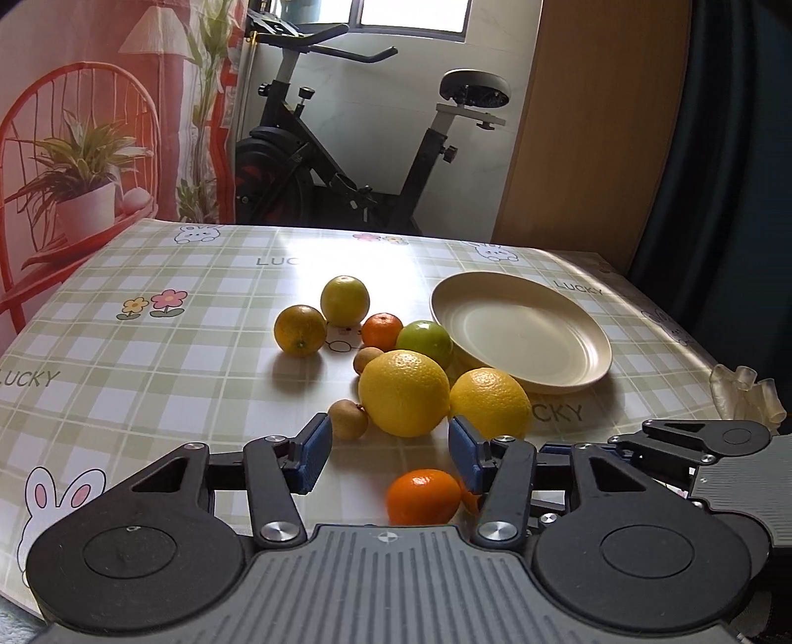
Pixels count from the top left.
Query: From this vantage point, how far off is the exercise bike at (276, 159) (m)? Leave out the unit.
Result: 1.115
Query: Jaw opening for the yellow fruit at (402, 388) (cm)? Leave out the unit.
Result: 5.7
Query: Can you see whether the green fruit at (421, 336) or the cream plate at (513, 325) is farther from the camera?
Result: cream plate
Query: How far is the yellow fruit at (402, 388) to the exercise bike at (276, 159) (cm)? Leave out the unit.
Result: 115.8
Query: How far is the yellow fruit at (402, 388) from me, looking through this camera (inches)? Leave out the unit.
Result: 8.6
